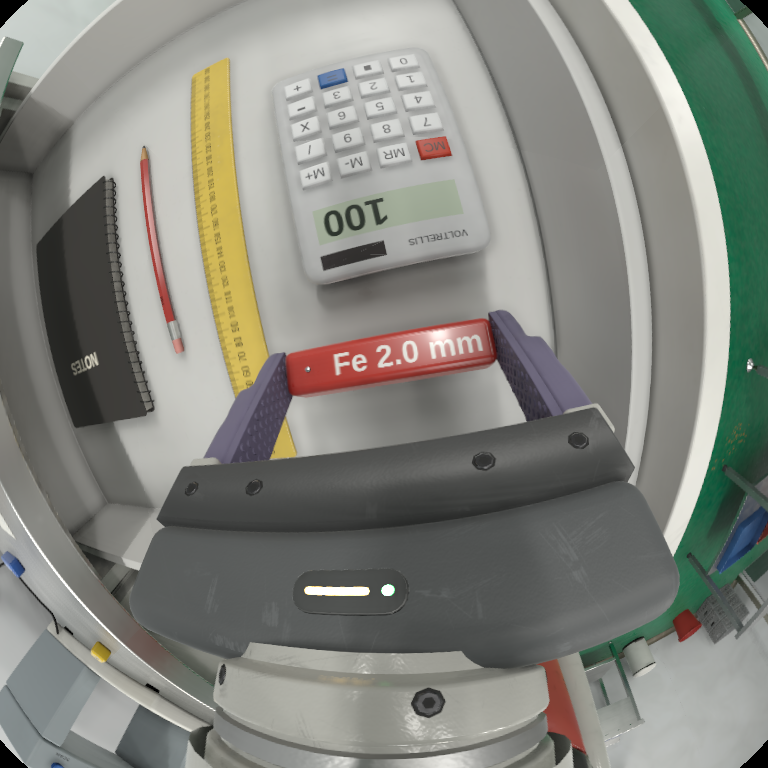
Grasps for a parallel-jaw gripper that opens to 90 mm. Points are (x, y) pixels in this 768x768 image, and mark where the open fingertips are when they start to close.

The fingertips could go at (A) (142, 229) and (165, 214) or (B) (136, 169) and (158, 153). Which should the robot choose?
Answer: A

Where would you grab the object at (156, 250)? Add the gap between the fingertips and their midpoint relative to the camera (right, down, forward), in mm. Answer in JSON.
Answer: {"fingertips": [[133, 240], [178, 214]], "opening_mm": 51, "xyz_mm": [-167, -114, 167]}

